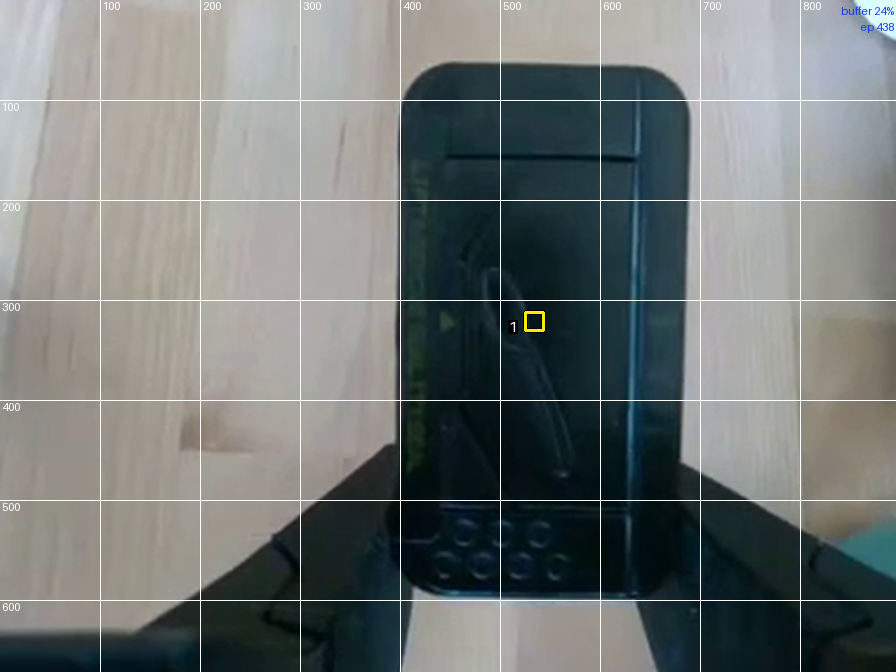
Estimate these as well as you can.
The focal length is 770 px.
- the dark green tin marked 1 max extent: 56 millimeters
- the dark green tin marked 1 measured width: 30 millimeters
